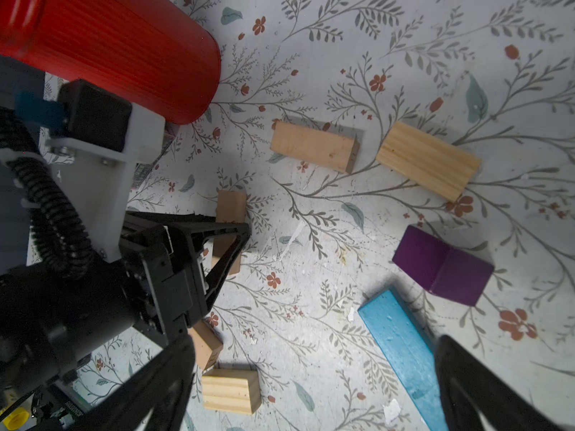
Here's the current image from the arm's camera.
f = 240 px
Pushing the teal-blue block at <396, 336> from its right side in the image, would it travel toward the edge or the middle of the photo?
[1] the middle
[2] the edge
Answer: 1
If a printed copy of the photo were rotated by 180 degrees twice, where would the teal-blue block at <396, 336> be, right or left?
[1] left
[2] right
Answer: 2
